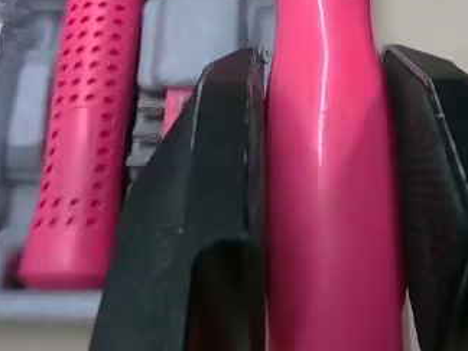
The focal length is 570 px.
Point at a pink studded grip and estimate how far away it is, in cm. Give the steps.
Position in the image: (71, 233)
Endpoints: (50, 106), (127, 120)
Apparent size = √((127 - 50)² + (120 - 106)²) = 78 px
Real size ≈ 2.0 cm
Depth = focal length × real size / apparent size = 570 × 2.0 / 78 = 14.6 cm
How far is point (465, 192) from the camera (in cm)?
6.0
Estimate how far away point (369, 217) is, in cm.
7.7
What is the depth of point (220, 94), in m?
0.074
